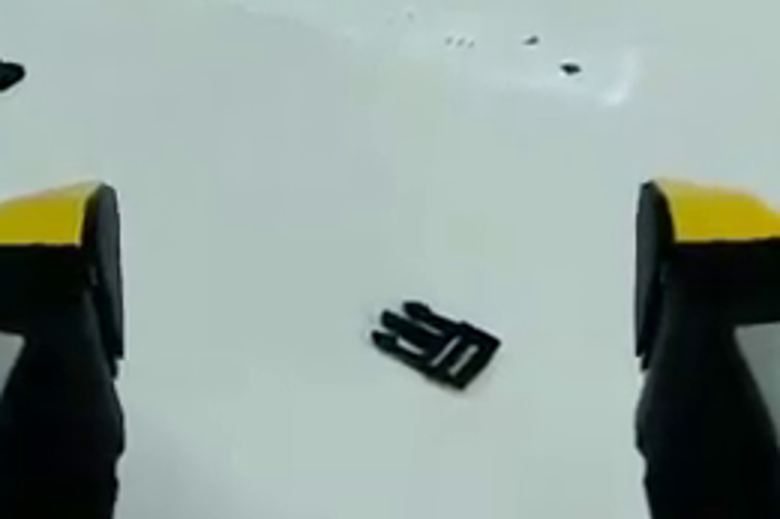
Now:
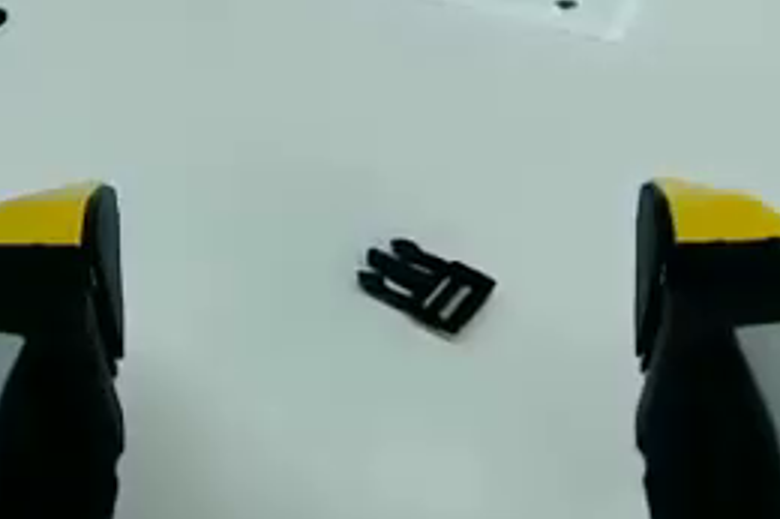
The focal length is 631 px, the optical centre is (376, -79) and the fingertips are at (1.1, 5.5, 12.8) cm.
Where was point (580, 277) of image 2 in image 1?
[580, 333]
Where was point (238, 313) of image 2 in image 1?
[253, 369]
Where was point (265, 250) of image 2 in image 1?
[279, 310]
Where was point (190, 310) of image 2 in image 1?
[200, 365]
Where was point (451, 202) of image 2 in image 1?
[458, 264]
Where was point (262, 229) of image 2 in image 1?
[276, 290]
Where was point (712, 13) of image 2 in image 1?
[711, 71]
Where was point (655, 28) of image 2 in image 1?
[656, 88]
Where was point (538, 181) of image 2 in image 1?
[541, 242]
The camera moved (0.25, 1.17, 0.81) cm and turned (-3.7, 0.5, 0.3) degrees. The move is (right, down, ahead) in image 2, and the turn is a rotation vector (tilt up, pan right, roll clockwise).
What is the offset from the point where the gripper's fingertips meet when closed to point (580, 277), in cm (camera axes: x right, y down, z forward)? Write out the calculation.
Same point in image 1: (580, 333)
Lens distortion: too large to triangulate
Depth ~ 14.2 cm
Right of the camera ~ 5.4 cm
Down from the camera ~ 9.5 cm
From the fingertips = (right, down, depth) - fingertips = (5.4, 9.5, 14.2) - (1.1, 5.5, 12.8) = (4.3, 4.0, 1.4) cm
Is that point where the fingertips would close? no
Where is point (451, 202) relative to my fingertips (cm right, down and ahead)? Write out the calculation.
Same point in image 1: (458, 264)
Lens distortion: too large to triangulate
Depth ~ 17.3 cm
Right of the camera ~ 2.2 cm
Down from the camera ~ 8.3 cm
From the fingertips = (right, down, depth) - fingertips = (2.2, 8.3, 17.3) - (1.1, 5.5, 12.8) = (1.1, 2.8, 4.5) cm
Is that point where the fingertips would close? no
